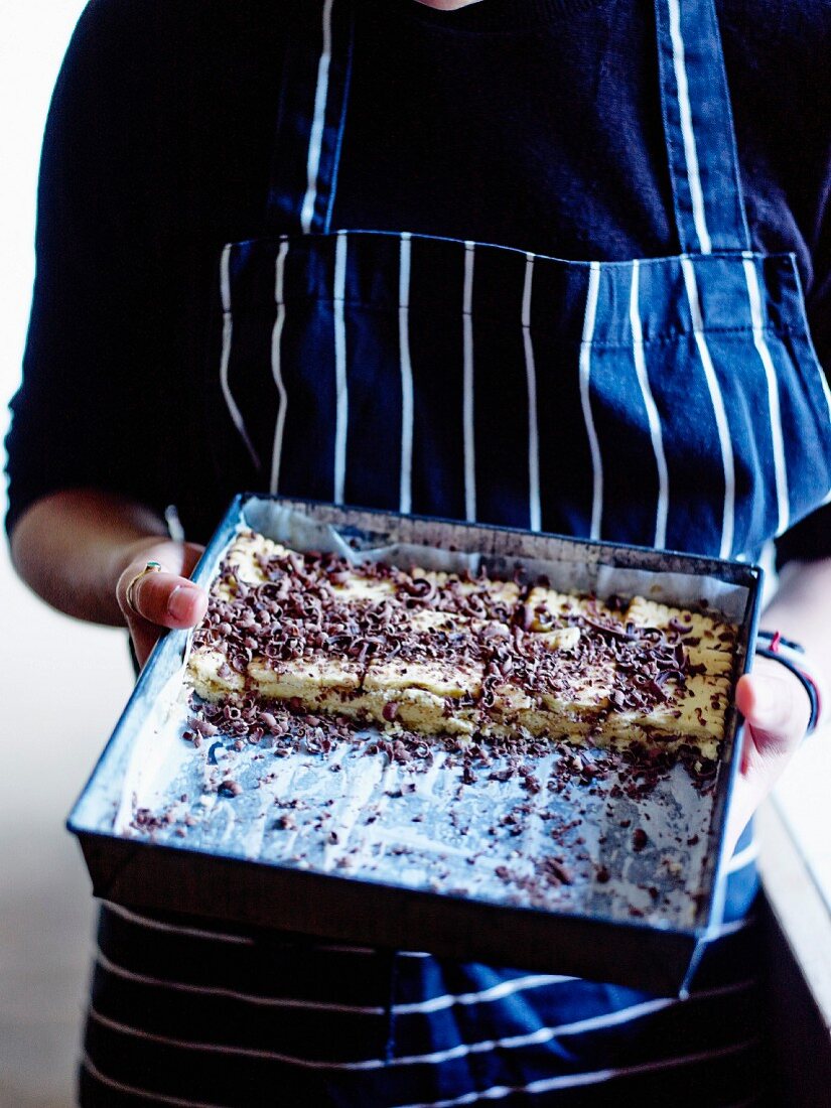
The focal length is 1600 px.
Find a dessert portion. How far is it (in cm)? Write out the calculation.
Location: (458, 652)
Opposite edges: (206, 620), (729, 687)
Apparent span = √((729 − 206)² + (687 − 620)²) = 527 px
Actual span ≈ 22.6 cm
Depth = focal length × actual span / apparent span = 1600 × 22.6 / 527 = 68.6 cm
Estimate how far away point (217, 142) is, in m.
0.697
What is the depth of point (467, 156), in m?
0.683
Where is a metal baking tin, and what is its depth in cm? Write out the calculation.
Location: (400, 887)
Opposite edges: (85, 794), (721, 827)
Apparent span = √((721 − 85)² + (827 − 794)²) = 637 px
Actual span ≈ 23.4 cm
Depth = focal length × actual span / apparent span = 1600 × 23.4 / 637 = 58.8 cm
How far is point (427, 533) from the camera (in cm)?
72.4
